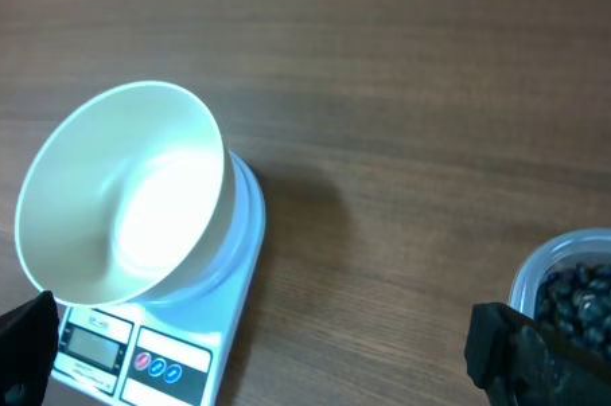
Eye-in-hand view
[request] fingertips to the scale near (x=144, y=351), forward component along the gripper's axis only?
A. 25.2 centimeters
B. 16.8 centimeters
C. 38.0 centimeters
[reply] B
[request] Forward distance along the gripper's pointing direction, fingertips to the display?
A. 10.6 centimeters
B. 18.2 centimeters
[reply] B
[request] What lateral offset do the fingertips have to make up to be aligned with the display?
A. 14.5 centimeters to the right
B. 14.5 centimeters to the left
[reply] B
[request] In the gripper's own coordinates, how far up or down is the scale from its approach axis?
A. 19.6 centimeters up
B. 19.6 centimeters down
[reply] B
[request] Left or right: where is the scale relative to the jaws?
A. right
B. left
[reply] B
